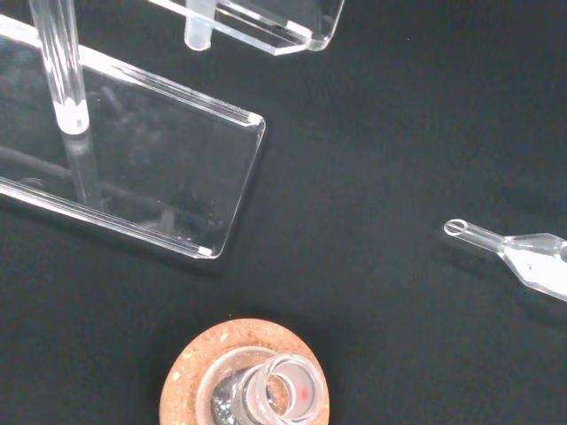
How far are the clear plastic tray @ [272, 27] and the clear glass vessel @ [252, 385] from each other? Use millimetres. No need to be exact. The clear glass vessel @ [252, 385] lies at a distance from the clear plastic tray @ [272, 27] of about 131 millimetres.
